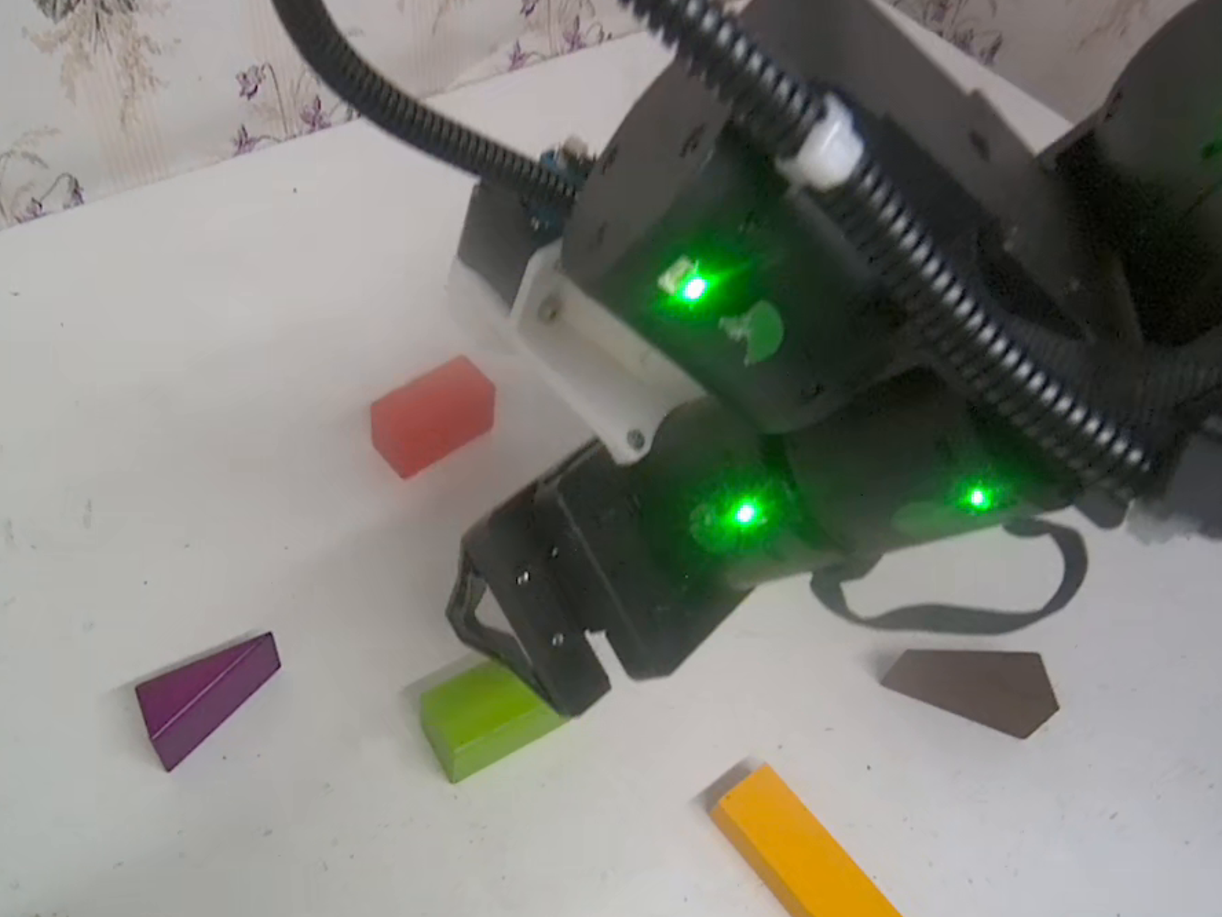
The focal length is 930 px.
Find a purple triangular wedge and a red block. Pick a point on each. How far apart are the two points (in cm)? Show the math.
Purple triangular wedge: pixel (185, 700), depth ≈ 37.3 cm
Red block: pixel (432, 412), depth ≈ 46.5 cm
Offset across the image ≈ 15.6 cm
Depth offset = 46.5 - 37.3 = 9.2 cm
Total distance = √(offset across the image² + depth offset²) = √(15.6² + 9.2²) = 18.1 cm
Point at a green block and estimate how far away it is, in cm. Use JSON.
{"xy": [487, 716], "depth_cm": 37.8}
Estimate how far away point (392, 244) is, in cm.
57.4
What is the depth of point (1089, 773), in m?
0.41
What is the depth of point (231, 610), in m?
0.43
